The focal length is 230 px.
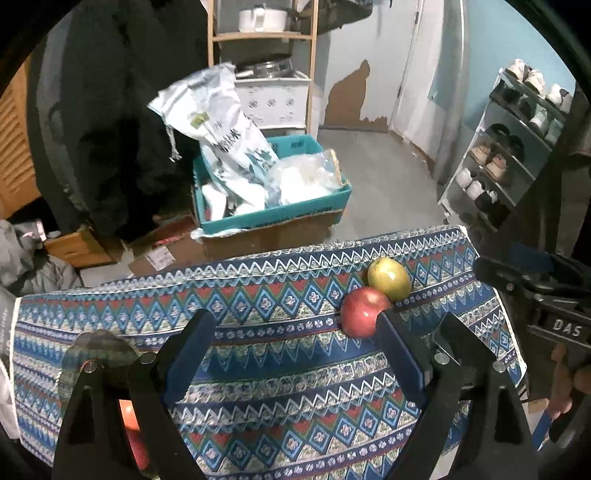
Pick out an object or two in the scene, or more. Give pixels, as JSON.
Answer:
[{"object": "clear glass dish", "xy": [98, 351]}]

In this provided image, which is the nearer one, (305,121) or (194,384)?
(194,384)

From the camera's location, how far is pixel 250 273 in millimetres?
335

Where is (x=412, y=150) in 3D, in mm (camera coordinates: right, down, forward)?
(908, -753, 1445)

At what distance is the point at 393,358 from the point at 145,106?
0.558m

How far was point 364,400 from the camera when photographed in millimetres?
255

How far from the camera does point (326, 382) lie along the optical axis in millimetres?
270

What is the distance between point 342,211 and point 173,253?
0.512m

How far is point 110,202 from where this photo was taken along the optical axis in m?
0.396

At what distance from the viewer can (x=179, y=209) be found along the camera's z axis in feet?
2.379

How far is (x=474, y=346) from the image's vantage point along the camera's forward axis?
28.2 centimetres

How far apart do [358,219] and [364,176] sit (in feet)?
1.157

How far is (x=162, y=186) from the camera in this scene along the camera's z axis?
50.7cm

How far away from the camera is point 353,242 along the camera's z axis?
38.4cm

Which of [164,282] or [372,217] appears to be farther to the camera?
[372,217]

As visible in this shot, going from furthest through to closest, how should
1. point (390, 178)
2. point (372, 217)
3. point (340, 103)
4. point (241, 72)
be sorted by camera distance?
1. point (340, 103)
2. point (390, 178)
3. point (372, 217)
4. point (241, 72)

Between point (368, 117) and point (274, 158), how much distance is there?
1.351m

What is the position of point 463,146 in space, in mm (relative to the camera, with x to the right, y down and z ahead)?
(1025, -623, 980)
